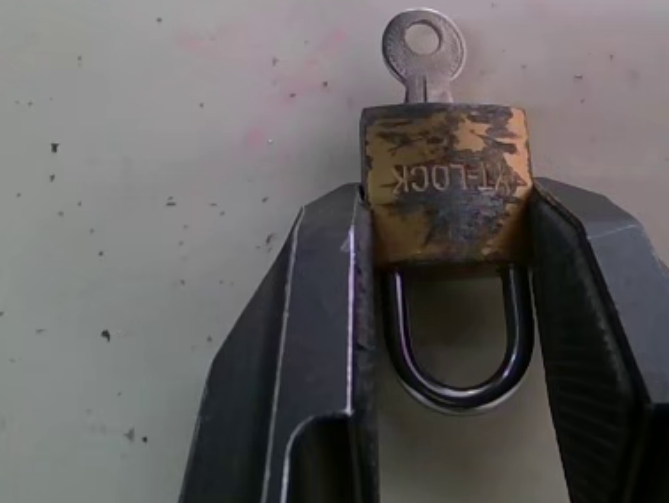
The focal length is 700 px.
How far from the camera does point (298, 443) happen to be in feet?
0.200

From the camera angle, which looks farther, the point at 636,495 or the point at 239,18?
the point at 239,18

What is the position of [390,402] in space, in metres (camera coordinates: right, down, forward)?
(0.008, 0.020, 0.096)

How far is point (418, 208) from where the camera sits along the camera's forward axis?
0.093m

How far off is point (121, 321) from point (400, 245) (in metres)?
0.042

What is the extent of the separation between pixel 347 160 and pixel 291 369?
2.01 inches

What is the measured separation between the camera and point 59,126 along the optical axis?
0.372 ft

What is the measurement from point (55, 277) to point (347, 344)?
0.058 metres

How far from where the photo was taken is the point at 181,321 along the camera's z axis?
10.3 centimetres

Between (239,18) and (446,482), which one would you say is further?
(239,18)

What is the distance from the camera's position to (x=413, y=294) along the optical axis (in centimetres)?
10.1

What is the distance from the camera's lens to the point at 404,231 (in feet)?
0.304

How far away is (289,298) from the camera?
0.236ft

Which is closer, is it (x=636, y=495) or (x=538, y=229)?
(x=636, y=495)

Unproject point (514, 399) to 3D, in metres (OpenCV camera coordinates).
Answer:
(0.024, 0.020, 0.095)

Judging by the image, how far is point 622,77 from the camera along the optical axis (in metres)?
0.113

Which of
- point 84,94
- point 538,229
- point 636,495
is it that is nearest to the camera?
point 636,495

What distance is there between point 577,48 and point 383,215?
0.051 meters

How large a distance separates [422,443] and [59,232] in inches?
2.42

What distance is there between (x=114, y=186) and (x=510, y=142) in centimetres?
6.1

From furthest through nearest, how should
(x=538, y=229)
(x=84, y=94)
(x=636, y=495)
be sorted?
(x=84, y=94), (x=538, y=229), (x=636, y=495)

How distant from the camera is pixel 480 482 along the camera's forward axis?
89mm

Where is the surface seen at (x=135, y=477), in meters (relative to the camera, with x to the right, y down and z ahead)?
(-0.026, 0.029, 0.096)
